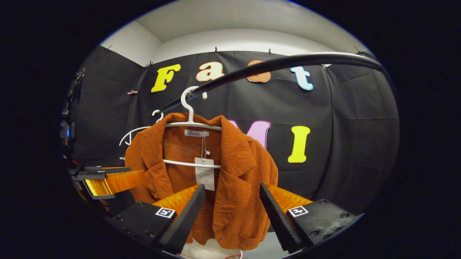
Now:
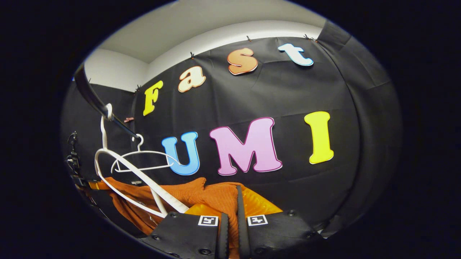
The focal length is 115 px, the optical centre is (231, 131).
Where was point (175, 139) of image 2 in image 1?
hidden
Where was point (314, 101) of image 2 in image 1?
[302, 117]
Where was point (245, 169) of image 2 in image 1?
hidden
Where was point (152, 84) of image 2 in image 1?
[168, 65]
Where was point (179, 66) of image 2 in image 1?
[200, 56]
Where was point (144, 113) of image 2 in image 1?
[152, 90]
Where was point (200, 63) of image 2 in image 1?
[221, 60]
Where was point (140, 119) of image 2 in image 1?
[145, 95]
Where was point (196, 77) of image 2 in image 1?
[216, 72]
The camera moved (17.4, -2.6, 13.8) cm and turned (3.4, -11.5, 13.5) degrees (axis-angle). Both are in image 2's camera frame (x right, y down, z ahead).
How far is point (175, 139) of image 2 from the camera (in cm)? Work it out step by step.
Same point in image 1: hidden, so can't triangulate
Depth by eye ≈ 71.4 cm
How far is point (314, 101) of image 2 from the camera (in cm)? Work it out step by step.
Same point in image 1: (302, 117)
Lens distortion: too large to triangulate
Depth by eye ≈ 48.5 cm
